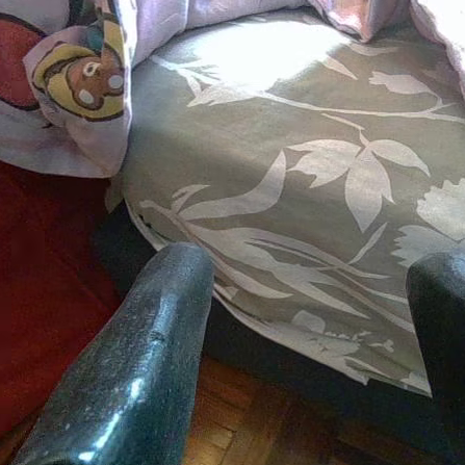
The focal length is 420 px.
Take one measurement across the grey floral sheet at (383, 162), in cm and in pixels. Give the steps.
True span: about 30.9 cm
Edges: (348, 375), (406, 28)
Apparent span = sqrt((406 - 348)^2 + (375 - 28)^2) = 352 px
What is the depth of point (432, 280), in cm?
9.0
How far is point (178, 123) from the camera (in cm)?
29.8
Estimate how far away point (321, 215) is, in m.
0.29
